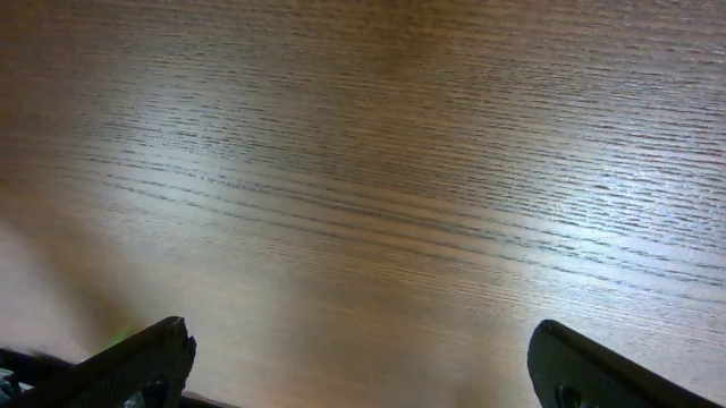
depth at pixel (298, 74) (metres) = 0.140
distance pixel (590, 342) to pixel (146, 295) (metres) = 0.300
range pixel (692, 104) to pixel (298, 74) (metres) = 0.132
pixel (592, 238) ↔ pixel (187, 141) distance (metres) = 0.187
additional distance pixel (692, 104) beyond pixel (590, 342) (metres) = 0.039
